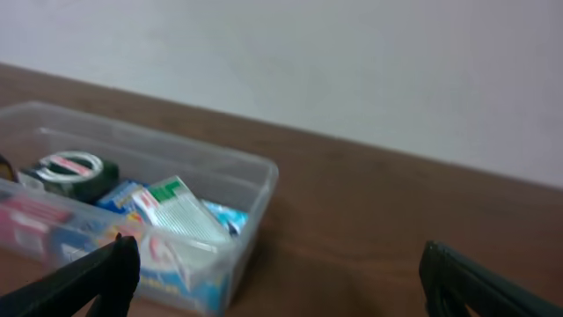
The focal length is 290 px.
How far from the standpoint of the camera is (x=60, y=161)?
0.969 ft

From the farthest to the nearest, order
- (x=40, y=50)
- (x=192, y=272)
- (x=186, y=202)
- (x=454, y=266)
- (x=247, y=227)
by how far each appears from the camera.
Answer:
1. (x=40, y=50)
2. (x=186, y=202)
3. (x=247, y=227)
4. (x=192, y=272)
5. (x=454, y=266)

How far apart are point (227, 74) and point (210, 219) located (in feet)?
1.36

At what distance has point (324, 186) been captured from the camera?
448 millimetres

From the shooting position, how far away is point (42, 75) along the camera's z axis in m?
0.69

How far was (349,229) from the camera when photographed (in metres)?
0.37

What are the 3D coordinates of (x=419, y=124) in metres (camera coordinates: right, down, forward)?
(0.280, -0.065, 0.567)

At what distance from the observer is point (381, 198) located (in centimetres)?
44.1

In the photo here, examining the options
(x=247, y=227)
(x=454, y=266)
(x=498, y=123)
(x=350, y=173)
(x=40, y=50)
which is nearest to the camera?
(x=454, y=266)

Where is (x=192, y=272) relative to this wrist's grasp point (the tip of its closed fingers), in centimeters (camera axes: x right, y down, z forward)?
(-6.4, 5.1, 11.7)

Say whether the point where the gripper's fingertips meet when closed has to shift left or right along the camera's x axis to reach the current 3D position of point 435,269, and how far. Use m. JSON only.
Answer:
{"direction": "right", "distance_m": 0.048}

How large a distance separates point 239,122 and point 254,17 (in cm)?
20.8

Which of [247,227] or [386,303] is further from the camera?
[386,303]

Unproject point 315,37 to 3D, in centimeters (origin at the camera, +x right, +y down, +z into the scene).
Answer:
(6.9, -22.6, 53.6)

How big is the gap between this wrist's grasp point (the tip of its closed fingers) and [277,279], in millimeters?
215

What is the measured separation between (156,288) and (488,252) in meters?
0.40

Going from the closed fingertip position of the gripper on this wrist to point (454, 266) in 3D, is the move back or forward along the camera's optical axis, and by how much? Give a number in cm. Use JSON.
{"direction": "back", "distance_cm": 1.7}

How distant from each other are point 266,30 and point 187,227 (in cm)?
43.0

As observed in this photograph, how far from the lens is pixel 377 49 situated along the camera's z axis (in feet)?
1.72

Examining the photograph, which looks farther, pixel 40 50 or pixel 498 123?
pixel 40 50

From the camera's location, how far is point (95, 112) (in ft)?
1.82

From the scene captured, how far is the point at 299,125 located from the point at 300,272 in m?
0.37

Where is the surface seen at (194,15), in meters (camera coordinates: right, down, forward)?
(-0.167, -0.282, 0.565)

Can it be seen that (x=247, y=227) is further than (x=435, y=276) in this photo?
Yes

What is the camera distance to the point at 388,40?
1.682ft

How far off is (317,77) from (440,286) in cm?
52.4

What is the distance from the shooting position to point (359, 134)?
0.60 meters
